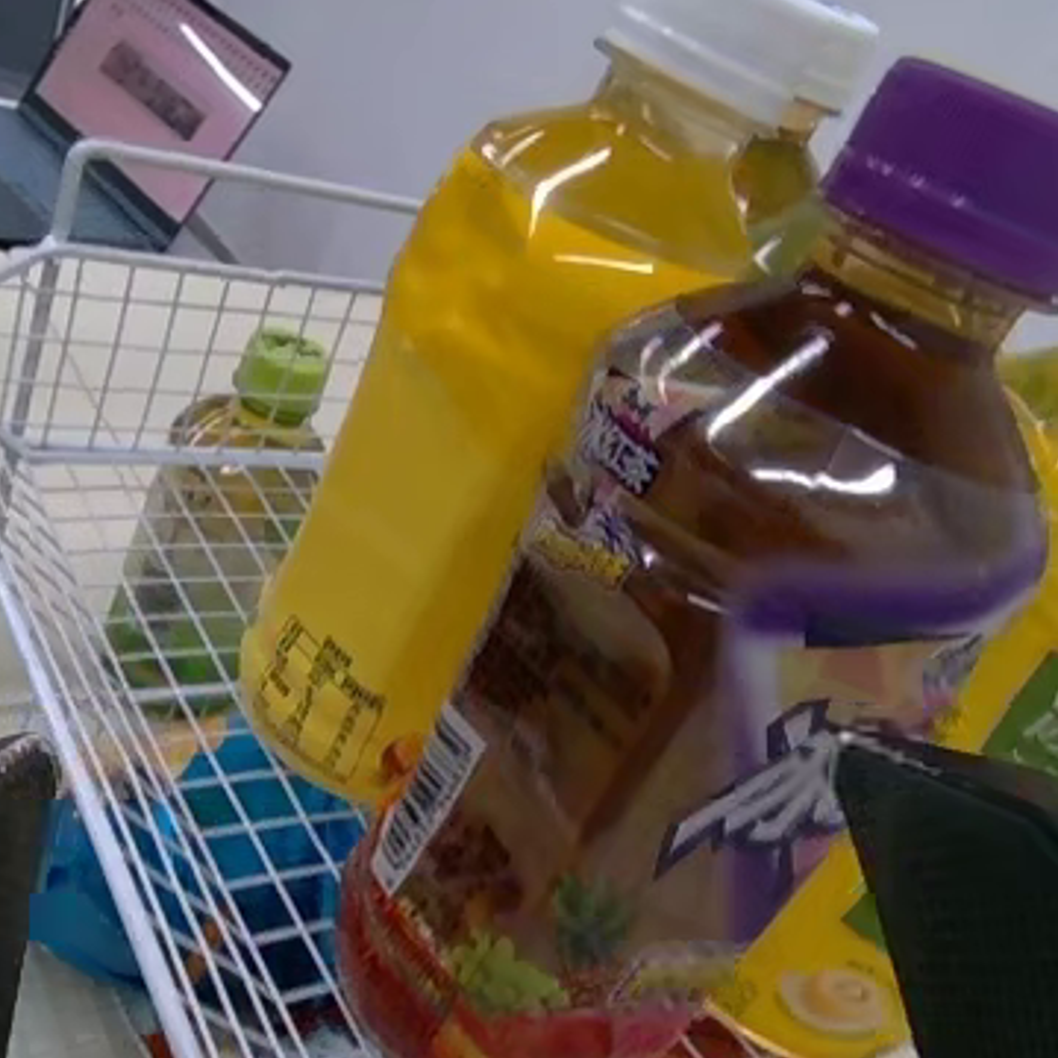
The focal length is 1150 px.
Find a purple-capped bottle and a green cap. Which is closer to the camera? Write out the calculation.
Purple-capped bottle: at (780, 542), depth ≈ 12.5 cm
Green cap: at (283, 365), depth ≈ 36.4 cm
Depths: 12.5 < 36.4
Answer: purple-capped bottle
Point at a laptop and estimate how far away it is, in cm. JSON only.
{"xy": [145, 69], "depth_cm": 115.3}
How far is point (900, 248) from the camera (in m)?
0.125
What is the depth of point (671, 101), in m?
0.162
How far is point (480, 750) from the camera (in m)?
0.160
